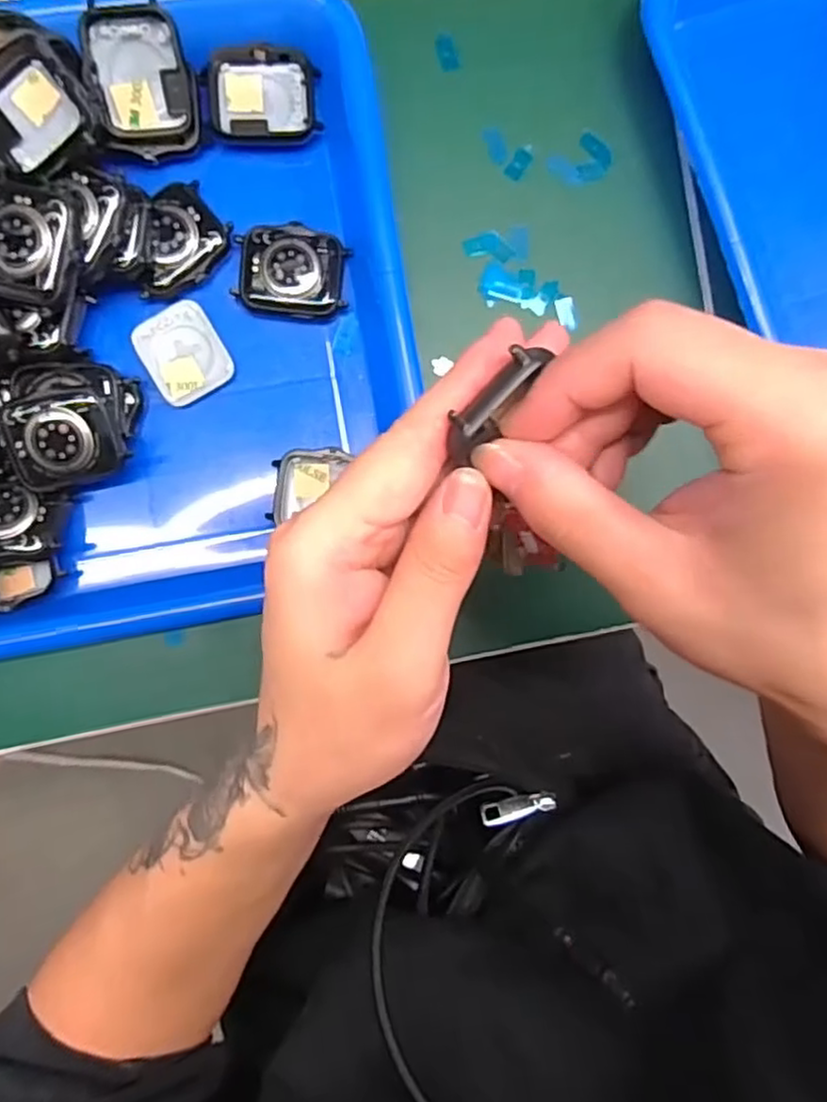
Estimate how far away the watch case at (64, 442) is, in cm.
26.9
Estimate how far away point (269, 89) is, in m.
0.281
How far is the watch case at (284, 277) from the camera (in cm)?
29.0
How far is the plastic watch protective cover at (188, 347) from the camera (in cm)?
29.1
